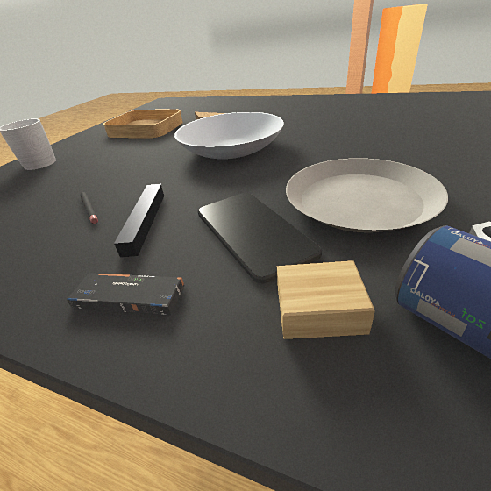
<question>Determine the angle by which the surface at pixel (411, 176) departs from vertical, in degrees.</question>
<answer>50</answer>
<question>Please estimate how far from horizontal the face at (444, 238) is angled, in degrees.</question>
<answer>9</answer>
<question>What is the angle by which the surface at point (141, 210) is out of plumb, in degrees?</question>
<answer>89</answer>
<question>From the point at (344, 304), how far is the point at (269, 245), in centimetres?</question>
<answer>11.2</answer>
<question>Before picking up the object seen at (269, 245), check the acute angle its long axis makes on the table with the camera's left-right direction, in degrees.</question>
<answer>62</answer>
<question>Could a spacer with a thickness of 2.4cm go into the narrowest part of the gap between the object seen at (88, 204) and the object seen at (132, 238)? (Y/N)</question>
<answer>Y.</answer>
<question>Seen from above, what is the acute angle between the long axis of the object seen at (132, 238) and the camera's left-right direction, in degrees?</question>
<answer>90</answer>
